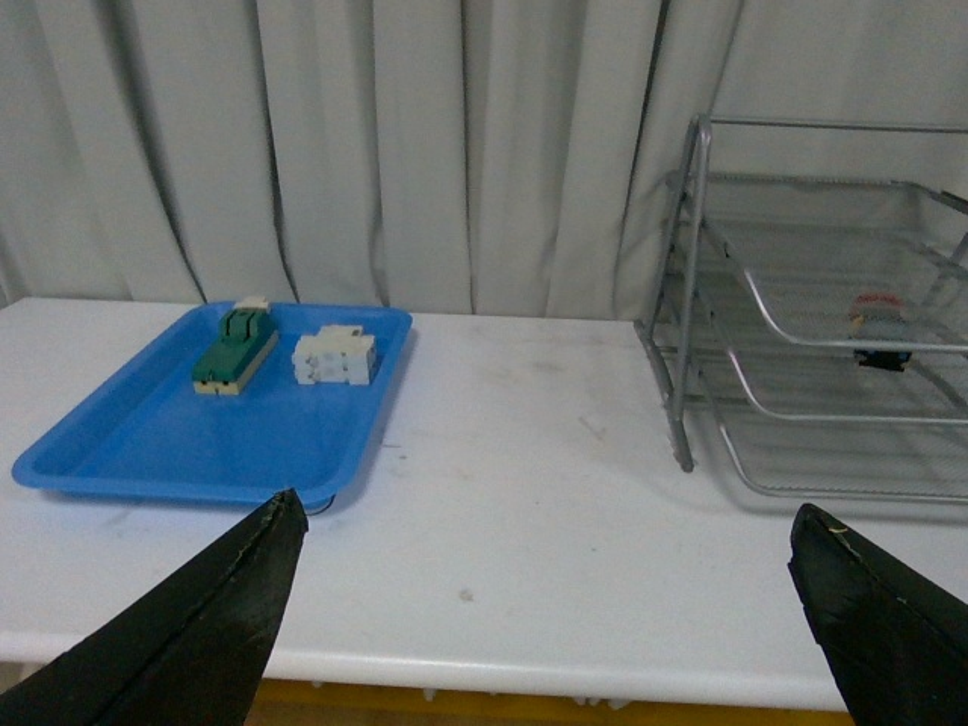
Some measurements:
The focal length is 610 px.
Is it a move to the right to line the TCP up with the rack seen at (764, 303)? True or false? true
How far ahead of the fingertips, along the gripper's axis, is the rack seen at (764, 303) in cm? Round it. approx. 28 centimeters
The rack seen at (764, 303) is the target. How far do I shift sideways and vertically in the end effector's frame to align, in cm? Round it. 17 centimeters right and 9 centimeters down
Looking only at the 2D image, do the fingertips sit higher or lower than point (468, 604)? higher
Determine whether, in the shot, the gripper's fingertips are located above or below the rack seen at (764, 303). below
